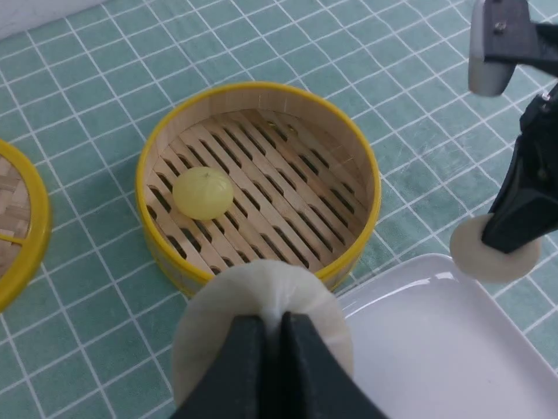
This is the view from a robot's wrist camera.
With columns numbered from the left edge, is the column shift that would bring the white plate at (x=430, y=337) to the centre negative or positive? negative
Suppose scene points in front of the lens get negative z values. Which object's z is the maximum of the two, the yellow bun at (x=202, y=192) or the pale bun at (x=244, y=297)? the pale bun
